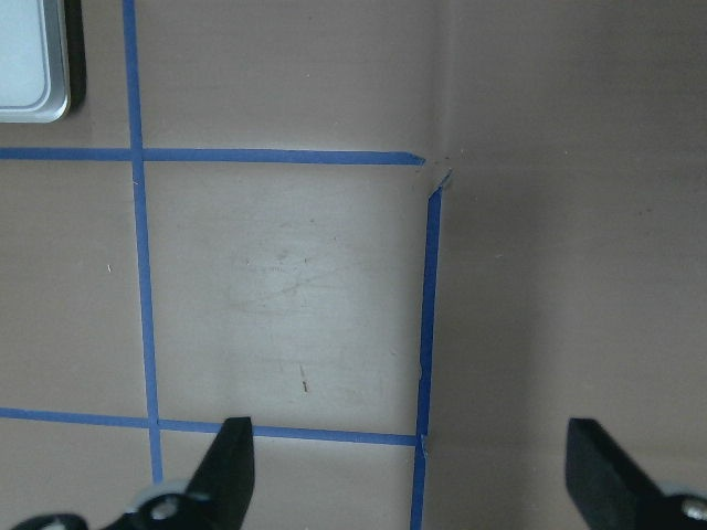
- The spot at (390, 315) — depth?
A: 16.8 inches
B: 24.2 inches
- A
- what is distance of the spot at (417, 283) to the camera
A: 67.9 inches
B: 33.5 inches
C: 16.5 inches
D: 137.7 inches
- C
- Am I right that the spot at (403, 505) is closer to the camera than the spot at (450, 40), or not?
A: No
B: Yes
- A
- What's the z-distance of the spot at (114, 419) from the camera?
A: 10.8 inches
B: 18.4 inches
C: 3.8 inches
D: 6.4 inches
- B
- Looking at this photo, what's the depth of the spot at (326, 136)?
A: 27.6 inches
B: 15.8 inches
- B
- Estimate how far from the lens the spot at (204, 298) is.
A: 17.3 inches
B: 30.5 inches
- A
